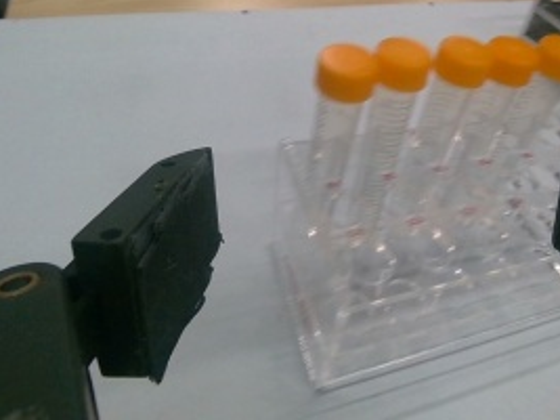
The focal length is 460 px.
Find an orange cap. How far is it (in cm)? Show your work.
Position in the image: (347, 64)
Opposite edges: (317, 73), (376, 73)
Size in the image = 376 - 317 = 59 px
Actual size ≈ 1.9 cm
Distance = focal length × actual size / size in the image = 460 × 1.9 / 59 = 14.8 cm
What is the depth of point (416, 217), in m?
0.18
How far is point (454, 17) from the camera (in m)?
0.47
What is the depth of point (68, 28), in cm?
35.6
